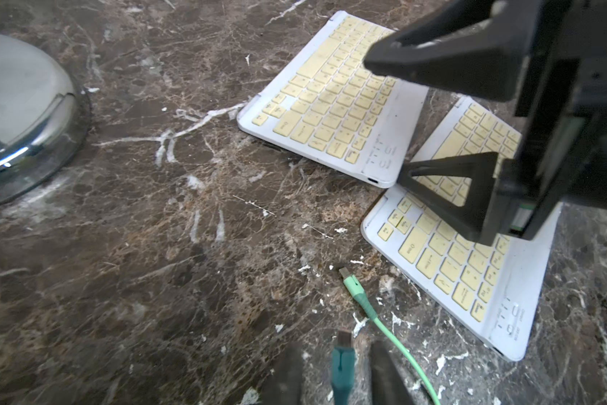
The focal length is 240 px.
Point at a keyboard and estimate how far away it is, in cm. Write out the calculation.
Position in the image: (335, 113)
Endpoints: (284, 68), (416, 121)
Apparent size = √((416 − 284)² + (121 − 68)²) = 142 px
Real size ≈ 14.8 cm
Distance = focal length × real size / apparent size = 240 × 14.8 / 142 = 25.0 cm
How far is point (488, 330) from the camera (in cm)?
18.2
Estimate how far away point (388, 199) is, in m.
0.213
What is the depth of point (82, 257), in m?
0.150
